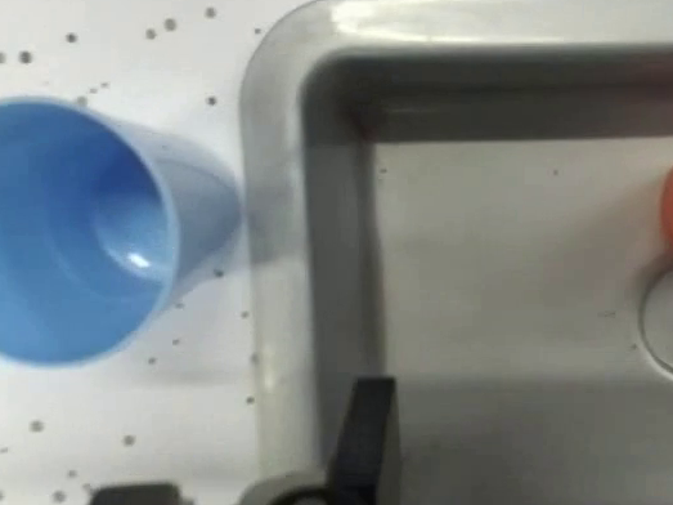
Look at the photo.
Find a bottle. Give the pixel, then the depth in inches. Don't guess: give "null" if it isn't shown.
null
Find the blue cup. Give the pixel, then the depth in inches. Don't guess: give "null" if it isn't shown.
[40, 231], 8.9 inches
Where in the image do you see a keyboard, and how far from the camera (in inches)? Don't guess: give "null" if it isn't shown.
null
